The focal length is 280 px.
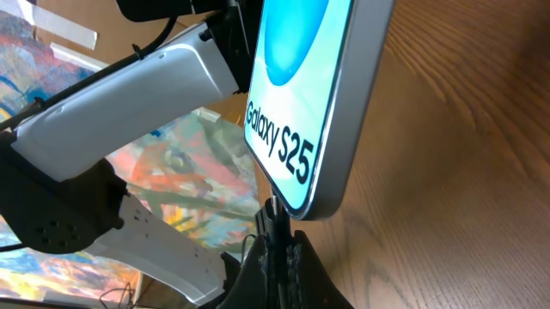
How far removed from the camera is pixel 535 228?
0.860ft

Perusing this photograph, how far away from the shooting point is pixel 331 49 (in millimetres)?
50

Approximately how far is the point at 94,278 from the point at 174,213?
772mm

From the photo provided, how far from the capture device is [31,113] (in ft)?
0.756

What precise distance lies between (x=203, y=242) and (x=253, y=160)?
613mm

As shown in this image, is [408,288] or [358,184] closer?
[408,288]

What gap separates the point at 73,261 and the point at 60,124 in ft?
5.070

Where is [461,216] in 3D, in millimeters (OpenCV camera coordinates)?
(217, 73, 317)

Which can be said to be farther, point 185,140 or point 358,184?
point 185,140

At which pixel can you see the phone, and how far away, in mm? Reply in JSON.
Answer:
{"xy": [318, 94], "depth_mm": 53}

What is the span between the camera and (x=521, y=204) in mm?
277

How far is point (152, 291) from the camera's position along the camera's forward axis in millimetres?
1407

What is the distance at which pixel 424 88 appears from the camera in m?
0.417

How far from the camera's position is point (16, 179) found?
224 mm

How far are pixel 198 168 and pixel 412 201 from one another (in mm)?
830

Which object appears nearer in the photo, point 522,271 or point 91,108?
point 91,108

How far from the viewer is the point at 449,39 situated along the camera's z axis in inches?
16.07

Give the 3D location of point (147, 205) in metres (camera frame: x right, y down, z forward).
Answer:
(-0.518, 0.218, 1.153)
